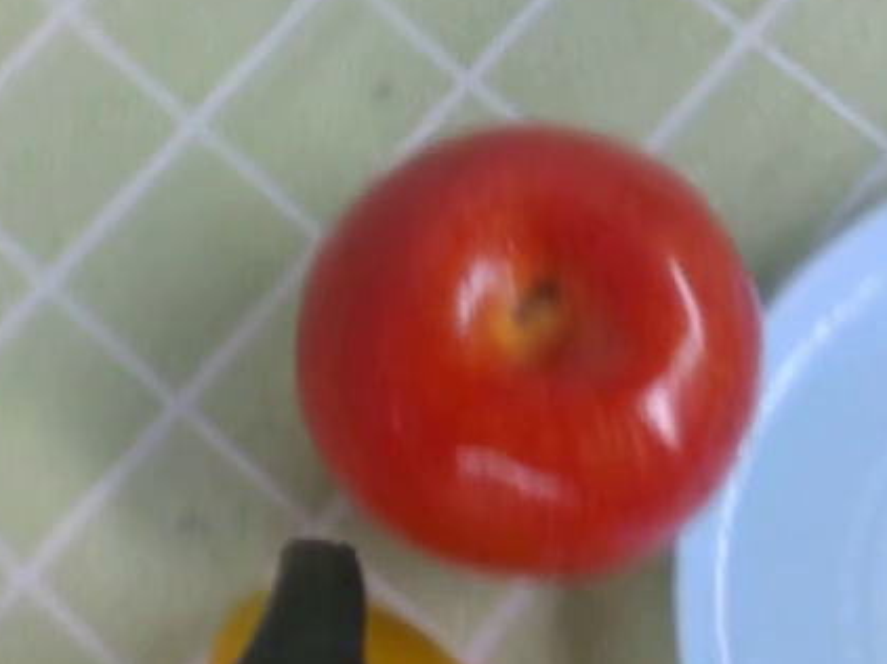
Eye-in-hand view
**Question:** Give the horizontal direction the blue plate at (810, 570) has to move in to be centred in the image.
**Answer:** left

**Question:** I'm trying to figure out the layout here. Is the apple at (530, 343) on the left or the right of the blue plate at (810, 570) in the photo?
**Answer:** left

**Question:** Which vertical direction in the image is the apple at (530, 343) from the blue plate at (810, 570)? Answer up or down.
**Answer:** up

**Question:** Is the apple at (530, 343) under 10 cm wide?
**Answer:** yes

